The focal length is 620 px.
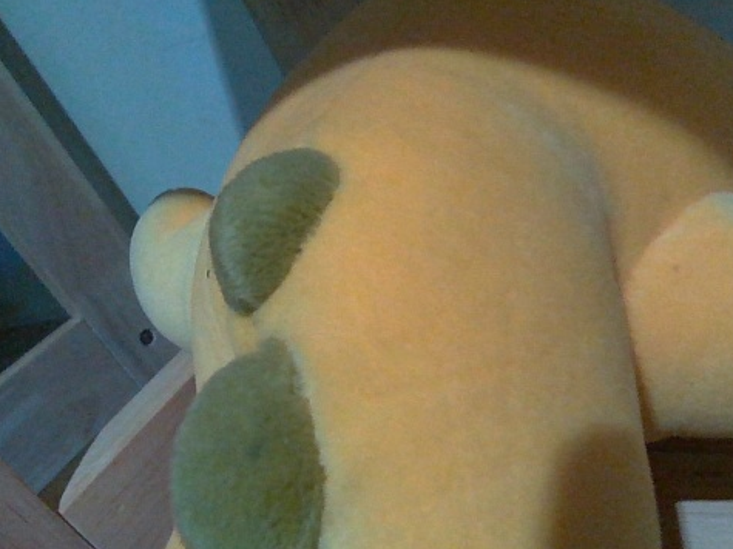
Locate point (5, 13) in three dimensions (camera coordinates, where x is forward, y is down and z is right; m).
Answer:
(0.437, -0.181, -0.250)

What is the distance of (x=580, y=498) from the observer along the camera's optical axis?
0.065 m

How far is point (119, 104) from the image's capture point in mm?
436

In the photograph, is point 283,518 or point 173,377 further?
point 173,377

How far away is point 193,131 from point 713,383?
0.383 metres

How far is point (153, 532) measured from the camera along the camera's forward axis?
16.6 centimetres

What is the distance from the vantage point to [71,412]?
425 millimetres

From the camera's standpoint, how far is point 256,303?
6.8cm

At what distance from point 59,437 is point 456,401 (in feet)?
1.405

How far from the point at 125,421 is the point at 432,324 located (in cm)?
13.7

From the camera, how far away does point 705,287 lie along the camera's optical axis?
0.299ft

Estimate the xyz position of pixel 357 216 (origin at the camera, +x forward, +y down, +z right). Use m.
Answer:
(0.070, -0.006, -0.001)

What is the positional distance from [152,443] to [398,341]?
0.424 feet

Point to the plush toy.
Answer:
(476, 355)

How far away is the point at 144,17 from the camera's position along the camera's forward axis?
1.250 ft

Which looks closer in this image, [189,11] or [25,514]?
[25,514]

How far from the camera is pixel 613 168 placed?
9.6cm

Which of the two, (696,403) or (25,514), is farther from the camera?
(25,514)
